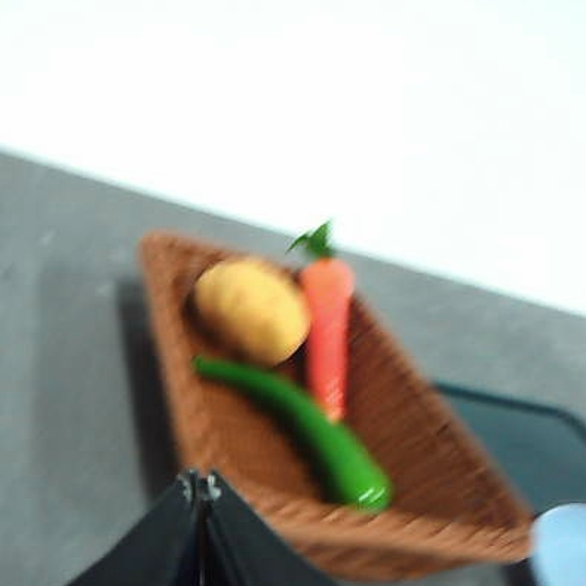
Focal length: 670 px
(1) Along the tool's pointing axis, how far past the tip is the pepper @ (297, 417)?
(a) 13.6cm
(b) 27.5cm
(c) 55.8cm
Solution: (b) 27.5cm
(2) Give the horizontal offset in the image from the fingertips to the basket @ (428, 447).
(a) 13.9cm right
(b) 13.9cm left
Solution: (a) 13.9cm right
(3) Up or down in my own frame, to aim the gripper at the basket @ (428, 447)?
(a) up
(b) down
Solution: (b) down
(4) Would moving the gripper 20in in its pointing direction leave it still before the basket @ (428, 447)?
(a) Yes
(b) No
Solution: (b) No
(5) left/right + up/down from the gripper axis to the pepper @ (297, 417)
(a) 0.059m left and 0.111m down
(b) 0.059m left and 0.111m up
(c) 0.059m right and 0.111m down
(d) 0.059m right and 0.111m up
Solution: (c) 0.059m right and 0.111m down
